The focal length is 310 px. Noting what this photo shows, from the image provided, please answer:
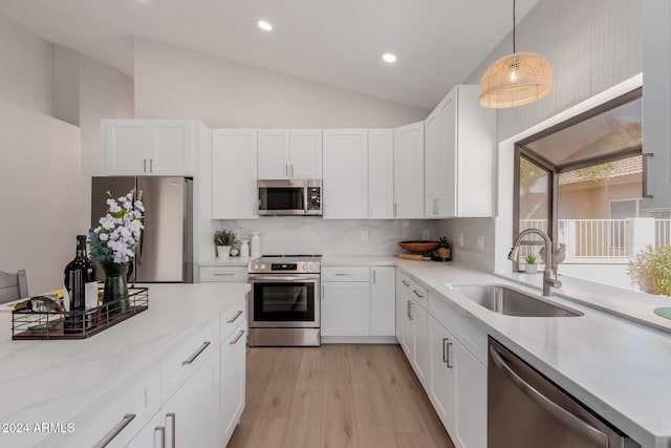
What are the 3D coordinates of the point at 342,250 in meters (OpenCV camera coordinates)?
(0.08, 0.33, 3.92)

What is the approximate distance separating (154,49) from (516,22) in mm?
3810

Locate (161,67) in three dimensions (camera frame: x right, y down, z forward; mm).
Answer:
(-2072, -1865, 3750)

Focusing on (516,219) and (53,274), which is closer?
(516,219)

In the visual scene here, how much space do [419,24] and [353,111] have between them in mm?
1585

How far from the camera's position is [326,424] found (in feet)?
6.67

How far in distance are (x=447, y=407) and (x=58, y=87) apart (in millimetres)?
5656

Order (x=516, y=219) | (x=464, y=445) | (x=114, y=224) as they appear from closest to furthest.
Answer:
1. (x=114, y=224)
2. (x=464, y=445)
3. (x=516, y=219)

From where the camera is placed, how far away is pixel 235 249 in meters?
3.78

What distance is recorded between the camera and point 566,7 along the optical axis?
1.71 meters

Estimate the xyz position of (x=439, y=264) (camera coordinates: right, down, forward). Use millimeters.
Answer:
(1030, 404, 3100)

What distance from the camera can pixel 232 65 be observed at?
12.6ft

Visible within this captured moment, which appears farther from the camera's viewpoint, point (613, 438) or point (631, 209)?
point (631, 209)

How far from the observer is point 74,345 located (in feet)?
3.18

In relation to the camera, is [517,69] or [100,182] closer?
[517,69]

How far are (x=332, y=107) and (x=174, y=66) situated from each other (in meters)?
1.95

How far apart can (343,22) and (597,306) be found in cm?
256

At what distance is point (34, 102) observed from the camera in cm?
385

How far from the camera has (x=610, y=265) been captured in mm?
1812

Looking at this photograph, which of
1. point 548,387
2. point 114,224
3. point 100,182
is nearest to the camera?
point 548,387

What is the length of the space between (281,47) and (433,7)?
1.68 meters

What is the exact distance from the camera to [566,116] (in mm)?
1847

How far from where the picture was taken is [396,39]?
2600 mm
